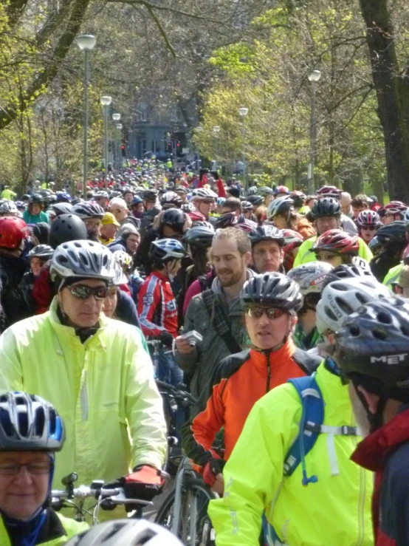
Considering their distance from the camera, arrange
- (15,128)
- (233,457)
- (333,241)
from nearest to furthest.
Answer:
(233,457), (333,241), (15,128)

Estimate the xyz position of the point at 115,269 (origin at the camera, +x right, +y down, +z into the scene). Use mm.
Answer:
(-384, -16, 4746)

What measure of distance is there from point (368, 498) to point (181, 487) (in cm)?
304

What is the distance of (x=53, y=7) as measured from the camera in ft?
72.7

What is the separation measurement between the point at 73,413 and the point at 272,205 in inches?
318

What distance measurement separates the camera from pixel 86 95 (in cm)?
2156

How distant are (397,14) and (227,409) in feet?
56.3

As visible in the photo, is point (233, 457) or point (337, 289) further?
point (337, 289)

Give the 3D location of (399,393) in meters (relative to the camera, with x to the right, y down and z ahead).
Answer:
(0.45, 0.28, 2.54)

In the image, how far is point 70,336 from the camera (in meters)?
4.37

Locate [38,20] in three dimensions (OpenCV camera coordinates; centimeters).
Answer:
(-340, -518, 2252)

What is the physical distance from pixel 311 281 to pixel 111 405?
7.02ft

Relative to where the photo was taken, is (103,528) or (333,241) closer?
(103,528)

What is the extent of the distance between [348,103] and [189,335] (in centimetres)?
2343

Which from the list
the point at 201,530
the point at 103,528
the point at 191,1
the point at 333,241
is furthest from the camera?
the point at 191,1

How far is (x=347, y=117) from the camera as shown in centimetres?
2803

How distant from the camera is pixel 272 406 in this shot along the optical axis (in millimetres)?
3416

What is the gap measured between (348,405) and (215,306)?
2.95m

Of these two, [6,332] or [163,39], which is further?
[163,39]

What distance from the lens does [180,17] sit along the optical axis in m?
24.0

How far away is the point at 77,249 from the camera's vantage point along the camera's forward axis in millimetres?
4609

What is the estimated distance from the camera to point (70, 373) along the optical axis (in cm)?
432

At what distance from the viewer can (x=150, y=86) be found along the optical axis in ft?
85.8
